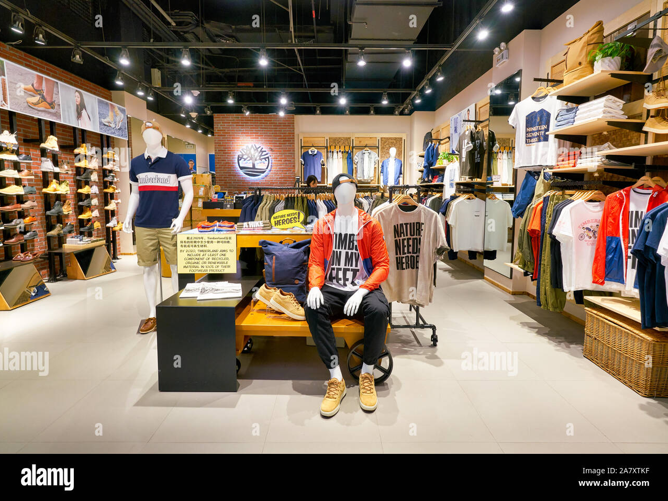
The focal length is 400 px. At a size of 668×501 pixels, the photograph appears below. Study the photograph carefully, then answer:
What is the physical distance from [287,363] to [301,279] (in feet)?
2.41

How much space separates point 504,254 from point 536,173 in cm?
143

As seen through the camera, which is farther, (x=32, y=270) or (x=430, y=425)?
(x=32, y=270)

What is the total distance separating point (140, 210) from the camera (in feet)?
12.6

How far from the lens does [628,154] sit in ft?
10.0

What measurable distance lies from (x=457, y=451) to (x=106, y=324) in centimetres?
371

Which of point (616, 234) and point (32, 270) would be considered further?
point (32, 270)

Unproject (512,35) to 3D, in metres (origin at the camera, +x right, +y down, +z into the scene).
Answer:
(2.57, -3.09, 5.68)

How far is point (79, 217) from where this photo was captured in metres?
7.08

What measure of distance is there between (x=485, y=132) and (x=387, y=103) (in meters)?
3.67

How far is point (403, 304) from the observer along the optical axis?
5.15 meters

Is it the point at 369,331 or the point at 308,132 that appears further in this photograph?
the point at 308,132

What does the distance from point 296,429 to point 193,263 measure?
1.61m

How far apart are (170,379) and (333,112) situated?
10.4 meters

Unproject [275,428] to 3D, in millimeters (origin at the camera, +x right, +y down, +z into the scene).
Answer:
(-339, 1026, 2278)

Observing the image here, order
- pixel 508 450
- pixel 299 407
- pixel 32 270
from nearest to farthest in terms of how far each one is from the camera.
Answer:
pixel 508 450, pixel 299 407, pixel 32 270

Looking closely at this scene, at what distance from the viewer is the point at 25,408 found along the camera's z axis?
2.52 meters

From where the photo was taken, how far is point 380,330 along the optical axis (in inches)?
102

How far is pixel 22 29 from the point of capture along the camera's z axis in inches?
186

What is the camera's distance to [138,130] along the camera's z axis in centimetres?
962

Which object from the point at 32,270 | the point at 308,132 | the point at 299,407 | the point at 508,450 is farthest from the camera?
the point at 308,132

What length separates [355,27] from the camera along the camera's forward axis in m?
6.34

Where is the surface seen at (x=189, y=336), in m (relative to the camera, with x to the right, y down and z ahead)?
(-0.97, 0.58, 2.66)
